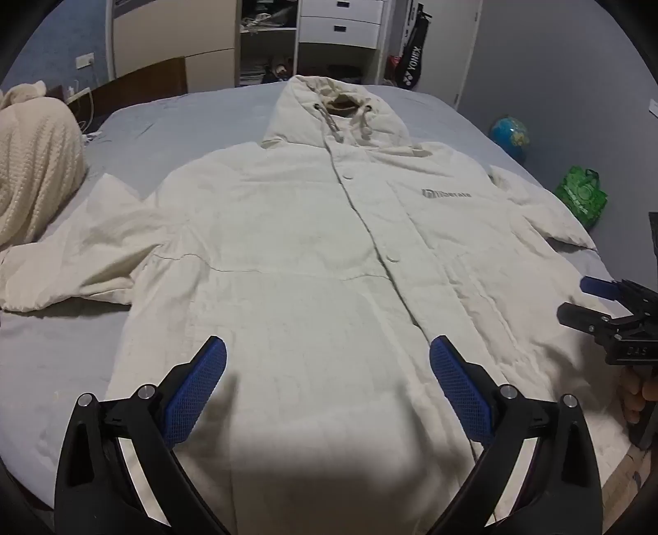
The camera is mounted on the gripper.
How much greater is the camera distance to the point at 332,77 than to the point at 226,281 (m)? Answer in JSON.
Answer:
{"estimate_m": 1.211}
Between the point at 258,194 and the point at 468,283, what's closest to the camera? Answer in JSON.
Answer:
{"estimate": "point at 468,283"}
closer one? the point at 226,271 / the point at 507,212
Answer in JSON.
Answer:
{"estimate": "point at 226,271"}
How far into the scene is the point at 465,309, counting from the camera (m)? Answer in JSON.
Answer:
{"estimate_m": 0.195}
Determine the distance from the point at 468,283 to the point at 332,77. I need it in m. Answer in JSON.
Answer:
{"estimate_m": 1.812}
